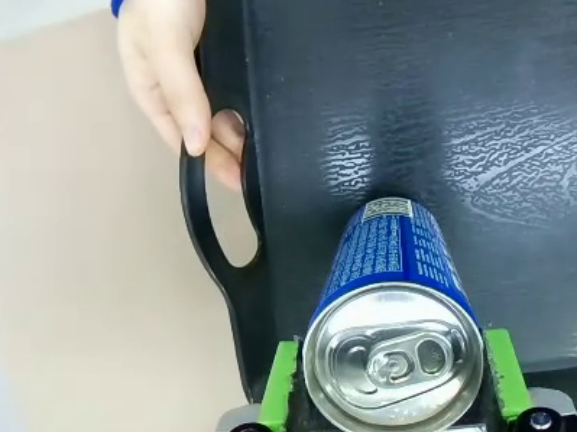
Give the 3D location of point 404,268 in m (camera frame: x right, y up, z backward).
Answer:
(0.031, -0.014, -0.139)

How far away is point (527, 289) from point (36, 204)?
18.73 inches

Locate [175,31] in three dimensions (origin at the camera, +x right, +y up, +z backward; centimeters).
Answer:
(-5.6, 8.9, -24.1)

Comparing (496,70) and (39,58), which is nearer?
(496,70)

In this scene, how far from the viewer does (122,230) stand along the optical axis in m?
0.505

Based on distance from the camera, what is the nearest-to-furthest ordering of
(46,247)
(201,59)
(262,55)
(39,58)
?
(201,59), (262,55), (39,58), (46,247)

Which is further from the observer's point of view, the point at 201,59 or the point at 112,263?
the point at 112,263

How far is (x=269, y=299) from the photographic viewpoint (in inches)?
12.40

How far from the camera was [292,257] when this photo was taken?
0.311 metres

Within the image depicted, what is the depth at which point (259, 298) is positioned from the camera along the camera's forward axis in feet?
1.005

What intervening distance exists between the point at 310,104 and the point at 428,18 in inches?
3.21

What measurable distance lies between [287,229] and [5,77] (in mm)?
393

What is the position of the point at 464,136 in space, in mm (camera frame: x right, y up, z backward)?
(97, 44, -276)

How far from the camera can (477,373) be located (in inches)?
4.82

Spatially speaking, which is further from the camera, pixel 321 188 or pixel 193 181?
pixel 321 188

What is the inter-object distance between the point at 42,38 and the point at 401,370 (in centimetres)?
50.4

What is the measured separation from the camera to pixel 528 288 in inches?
10.98

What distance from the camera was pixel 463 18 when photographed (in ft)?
0.854

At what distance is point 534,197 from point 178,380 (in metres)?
0.408

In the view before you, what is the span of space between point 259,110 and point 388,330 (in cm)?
19.4

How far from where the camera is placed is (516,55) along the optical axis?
0.259 meters

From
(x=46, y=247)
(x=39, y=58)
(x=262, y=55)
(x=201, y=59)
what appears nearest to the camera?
(x=201, y=59)

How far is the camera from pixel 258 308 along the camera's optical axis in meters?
0.306
